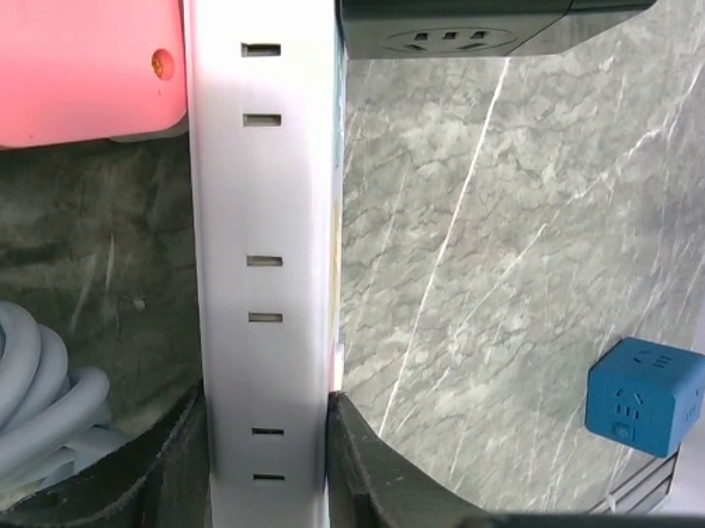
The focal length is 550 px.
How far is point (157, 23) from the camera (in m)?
0.10
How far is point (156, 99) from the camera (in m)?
0.10
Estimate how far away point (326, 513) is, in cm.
14.7
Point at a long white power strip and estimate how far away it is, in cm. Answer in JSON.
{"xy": [263, 54], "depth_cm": 10.7}
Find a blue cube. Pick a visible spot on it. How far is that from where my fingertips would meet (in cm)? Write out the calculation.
Where the fingertips would meet: at (272, 403), depth: about 14.9 cm
Blue cube: at (648, 386), depth: about 38.2 cm
Ahead = object depth - fingertip depth = 38.2 - 14.9 = 23.3 cm
Right of the fingertips: about 25.4 cm
Down from the fingertips: about 1.7 cm
Total distance = sqrt(ahead^2 + right^2 + down^2) = sqrt(23.3^2 + 25.4^2 + 1.7^2) = 34.5 cm
